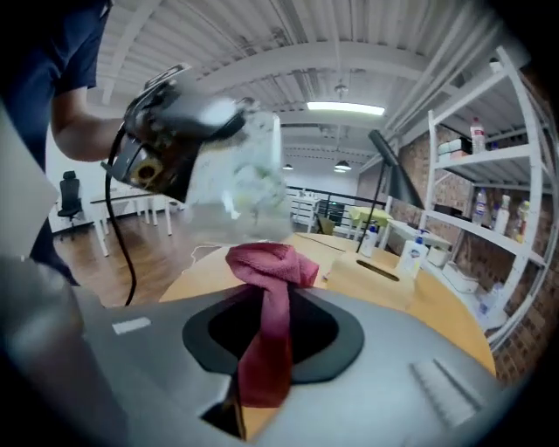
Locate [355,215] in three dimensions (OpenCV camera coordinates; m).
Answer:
(1.360, -0.067, 2.109)

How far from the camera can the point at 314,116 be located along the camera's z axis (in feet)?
8.191

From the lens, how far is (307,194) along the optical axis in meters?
2.918

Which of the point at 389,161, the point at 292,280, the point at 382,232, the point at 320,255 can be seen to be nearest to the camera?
the point at 292,280

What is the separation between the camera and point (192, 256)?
1597 millimetres

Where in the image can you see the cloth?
(265, 288)

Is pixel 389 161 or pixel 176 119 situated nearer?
pixel 176 119

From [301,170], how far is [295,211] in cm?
211.8

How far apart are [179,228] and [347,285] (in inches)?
117.07

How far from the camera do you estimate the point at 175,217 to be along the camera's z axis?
2.828 m

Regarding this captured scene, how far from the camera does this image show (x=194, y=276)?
320 millimetres

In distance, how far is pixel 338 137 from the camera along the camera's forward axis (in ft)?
11.056

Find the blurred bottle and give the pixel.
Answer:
(240,179)

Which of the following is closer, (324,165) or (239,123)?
(239,123)

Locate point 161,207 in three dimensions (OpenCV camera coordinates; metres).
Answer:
(-3.179, -0.318, 2.890)

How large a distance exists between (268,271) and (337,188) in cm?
519.0

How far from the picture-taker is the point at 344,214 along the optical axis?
143.10 inches

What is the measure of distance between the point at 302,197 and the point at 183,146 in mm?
2848

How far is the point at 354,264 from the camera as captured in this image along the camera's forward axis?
0.332 meters
